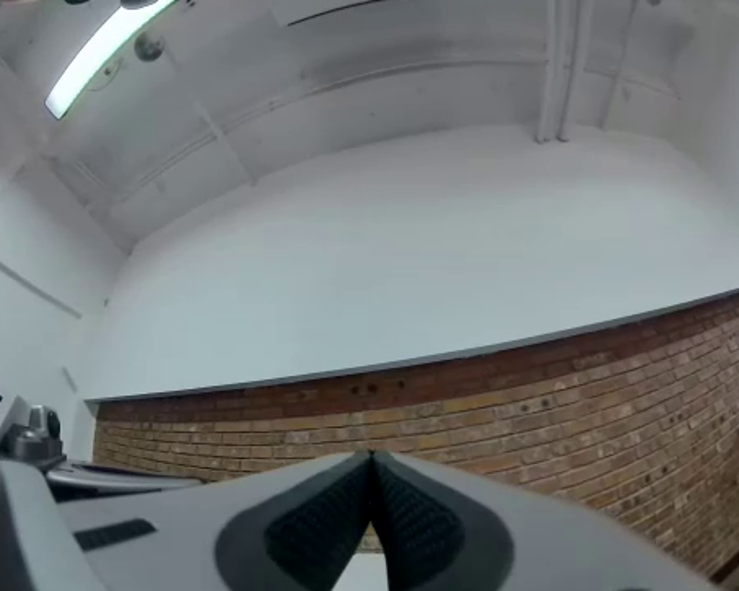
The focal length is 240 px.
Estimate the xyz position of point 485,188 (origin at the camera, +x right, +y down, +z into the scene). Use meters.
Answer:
(0.637, -0.609, 1.270)

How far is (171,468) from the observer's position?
92.4 centimetres

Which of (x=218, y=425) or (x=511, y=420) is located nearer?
(x=511, y=420)

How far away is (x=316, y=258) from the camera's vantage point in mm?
1244

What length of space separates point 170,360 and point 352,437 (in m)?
1.113

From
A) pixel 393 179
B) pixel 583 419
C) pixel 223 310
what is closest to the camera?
pixel 583 419

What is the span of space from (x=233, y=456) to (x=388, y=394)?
792 mm

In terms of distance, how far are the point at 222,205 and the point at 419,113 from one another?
5.652 feet

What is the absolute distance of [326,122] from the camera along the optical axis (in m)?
1.686

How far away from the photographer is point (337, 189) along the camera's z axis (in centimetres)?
154.9

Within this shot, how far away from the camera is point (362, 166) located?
1.642m

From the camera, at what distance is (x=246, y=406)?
3.407ft

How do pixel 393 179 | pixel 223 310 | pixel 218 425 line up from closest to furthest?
pixel 218 425
pixel 223 310
pixel 393 179

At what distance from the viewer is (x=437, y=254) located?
1.080 meters

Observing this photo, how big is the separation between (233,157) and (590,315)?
247.7cm

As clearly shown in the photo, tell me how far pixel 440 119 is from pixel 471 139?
0.304m

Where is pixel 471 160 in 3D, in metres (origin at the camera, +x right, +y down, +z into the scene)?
(0.637, -0.874, 1.444)

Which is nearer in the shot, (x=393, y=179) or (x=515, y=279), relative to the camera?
(x=515, y=279)

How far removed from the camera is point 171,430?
1.051 m

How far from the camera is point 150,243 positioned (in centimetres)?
206.1

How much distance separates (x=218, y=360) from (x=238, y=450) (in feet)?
1.428

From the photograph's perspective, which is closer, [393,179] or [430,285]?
[430,285]

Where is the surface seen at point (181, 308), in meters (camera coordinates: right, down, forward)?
(-1.178, 0.050, 1.335)
